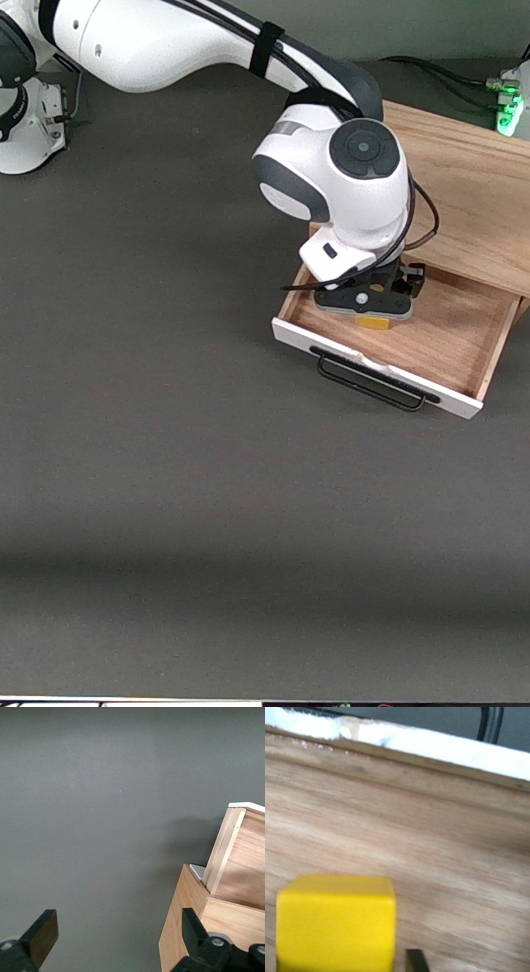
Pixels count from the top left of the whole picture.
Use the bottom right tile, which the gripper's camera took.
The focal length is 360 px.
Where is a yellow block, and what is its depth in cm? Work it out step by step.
Position in the image: (336, 939)
Opposite edges: (275, 939), (395, 943)
Apparent size = sqrt((395 - 275)^2 + (943 - 939)^2) = 120 px
Physical size: about 4.8 cm
Depth = focal length * physical size / apparent size = 360 * 4.8 / 120 = 14.4 cm
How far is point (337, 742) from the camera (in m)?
0.136
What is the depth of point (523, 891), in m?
0.186
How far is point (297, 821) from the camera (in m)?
0.195
